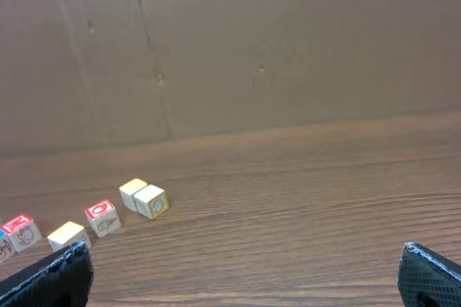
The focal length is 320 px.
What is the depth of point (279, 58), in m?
0.580
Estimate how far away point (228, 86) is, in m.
0.604
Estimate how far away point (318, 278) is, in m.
0.301
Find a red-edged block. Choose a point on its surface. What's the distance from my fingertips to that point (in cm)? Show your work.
Where the fingertips would meet: at (242, 259), depth ≈ 9.5 cm
Red-edged block: at (21, 228), depth ≈ 38.8 cm
Forward = object depth - fingertip depth = 38.8 - 9.5 = 29.3 cm
Right of the fingertips ≈ -27.3 cm
Down from the fingertips ≈ 7.0 cm
Total distance = √(forward² + right² + down²) = √(29.3² + (-27.3)² + 7.0²) = 40.7 cm
